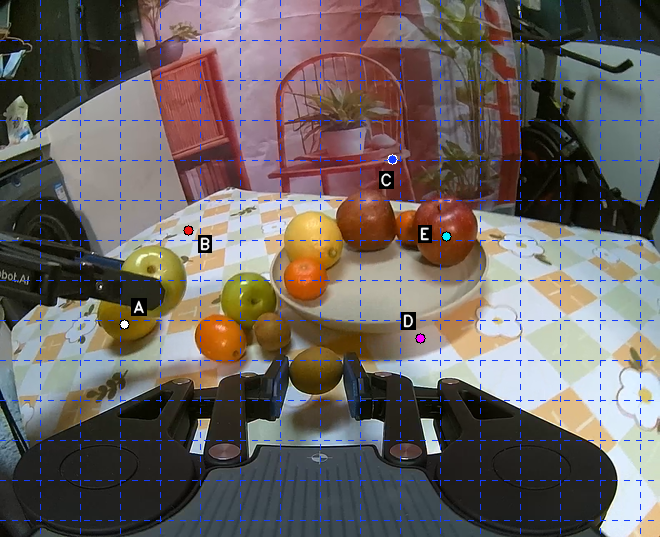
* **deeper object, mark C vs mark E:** mark C
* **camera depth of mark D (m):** 0.211
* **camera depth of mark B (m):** 0.495
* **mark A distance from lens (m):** 0.240
